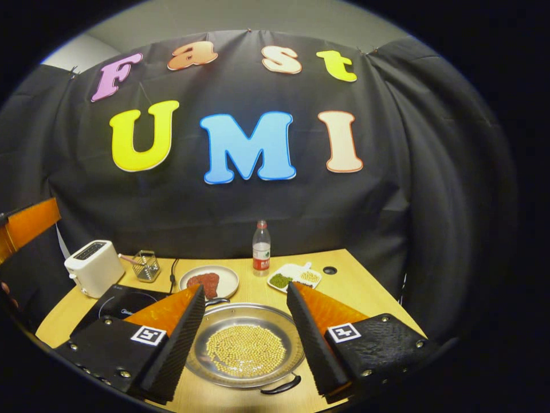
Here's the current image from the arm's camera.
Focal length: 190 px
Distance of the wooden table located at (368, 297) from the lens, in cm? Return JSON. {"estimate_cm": 46.5}
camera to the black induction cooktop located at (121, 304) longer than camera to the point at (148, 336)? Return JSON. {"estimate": true}
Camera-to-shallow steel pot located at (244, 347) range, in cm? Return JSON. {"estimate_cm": 31.1}
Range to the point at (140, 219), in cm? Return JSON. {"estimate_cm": 61.8}
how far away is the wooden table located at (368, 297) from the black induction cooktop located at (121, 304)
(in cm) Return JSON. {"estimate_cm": 73.6}
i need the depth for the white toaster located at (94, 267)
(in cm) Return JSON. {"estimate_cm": 32.9}
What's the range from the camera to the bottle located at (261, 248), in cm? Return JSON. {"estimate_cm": 59.2}
